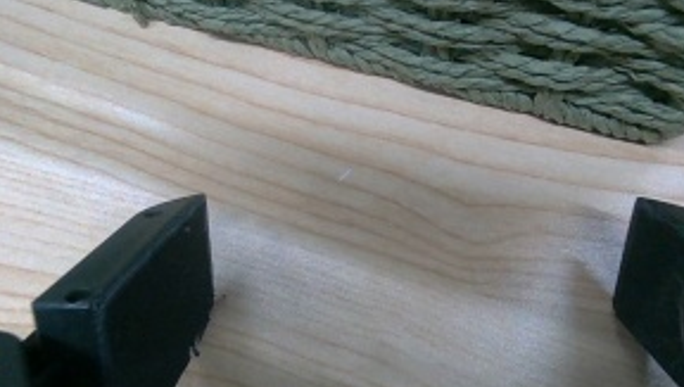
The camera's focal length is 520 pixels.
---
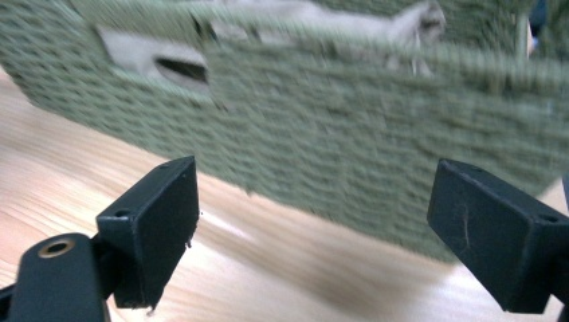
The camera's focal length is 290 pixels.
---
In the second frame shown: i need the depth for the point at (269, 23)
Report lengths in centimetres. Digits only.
11.0
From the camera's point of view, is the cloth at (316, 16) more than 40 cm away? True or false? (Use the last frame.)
false
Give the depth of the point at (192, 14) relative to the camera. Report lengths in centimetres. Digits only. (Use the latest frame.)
12.2
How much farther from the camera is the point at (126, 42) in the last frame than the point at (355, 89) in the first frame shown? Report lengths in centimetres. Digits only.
3.0
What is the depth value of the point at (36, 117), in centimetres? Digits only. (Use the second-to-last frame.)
12.5
